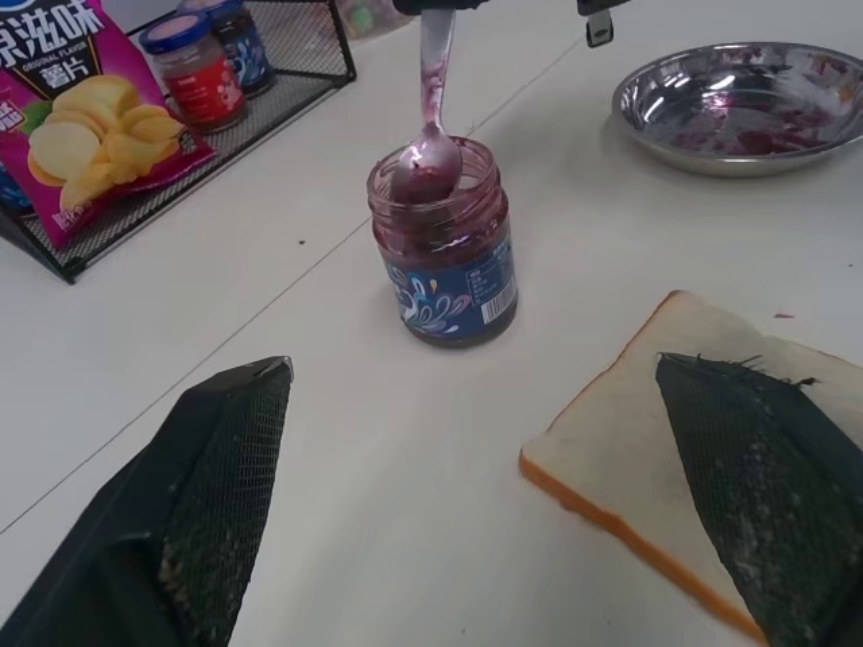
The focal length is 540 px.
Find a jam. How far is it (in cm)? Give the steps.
Pixel: (445, 248)
Opposite edges: (383, 260), (509, 231)
Size in pixels = √((509 − 383)² + (260 − 231)²) = 129 px
Actual size ≈ 5.5 cm
Depth = focal length × actual size ÷ size in pixels = 540 × 5.5 ÷ 129 = 23.0 cm
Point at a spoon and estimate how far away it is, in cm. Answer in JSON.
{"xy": [426, 174], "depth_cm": 21.3}
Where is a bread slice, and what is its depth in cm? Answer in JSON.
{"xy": [607, 458], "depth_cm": 19.9}
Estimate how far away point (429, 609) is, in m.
0.182
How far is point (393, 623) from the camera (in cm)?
18.1
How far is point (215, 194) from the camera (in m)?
0.415
